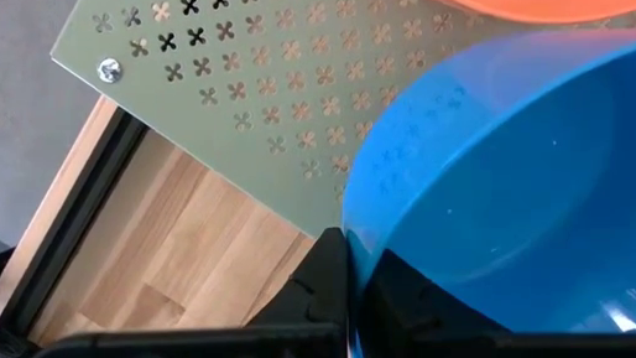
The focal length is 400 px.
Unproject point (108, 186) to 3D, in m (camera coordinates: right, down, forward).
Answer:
(-0.161, 0.006, 0.306)

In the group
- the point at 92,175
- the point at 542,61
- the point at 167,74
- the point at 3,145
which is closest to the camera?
the point at 542,61

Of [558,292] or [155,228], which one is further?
[155,228]

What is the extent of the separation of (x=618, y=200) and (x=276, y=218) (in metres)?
0.219

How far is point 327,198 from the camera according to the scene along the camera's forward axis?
16.3cm

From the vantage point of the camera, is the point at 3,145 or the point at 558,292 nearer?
the point at 558,292

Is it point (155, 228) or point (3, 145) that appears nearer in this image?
point (155, 228)

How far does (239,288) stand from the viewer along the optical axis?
1.047ft

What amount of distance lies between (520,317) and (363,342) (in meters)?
0.083

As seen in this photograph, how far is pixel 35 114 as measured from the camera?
1181mm

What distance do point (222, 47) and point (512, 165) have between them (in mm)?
116

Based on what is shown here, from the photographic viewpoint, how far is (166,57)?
0.157 metres

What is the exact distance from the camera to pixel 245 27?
0.505ft

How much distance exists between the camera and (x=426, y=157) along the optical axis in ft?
0.270

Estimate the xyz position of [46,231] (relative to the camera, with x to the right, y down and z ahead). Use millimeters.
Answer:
(-208, 40, 304)

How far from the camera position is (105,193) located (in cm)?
31.0

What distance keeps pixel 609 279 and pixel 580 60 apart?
0.334 feet

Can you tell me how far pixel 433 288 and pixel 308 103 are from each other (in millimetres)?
101

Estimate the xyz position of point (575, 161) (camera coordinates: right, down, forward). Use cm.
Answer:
(9.0, -0.6, 14.0)

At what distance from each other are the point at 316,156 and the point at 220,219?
173 millimetres

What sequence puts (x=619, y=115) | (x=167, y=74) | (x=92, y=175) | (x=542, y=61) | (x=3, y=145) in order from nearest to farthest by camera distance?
(x=542, y=61)
(x=619, y=115)
(x=167, y=74)
(x=92, y=175)
(x=3, y=145)

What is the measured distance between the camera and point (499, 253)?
6.03 inches

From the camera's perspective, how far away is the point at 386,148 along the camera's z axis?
10.1 centimetres
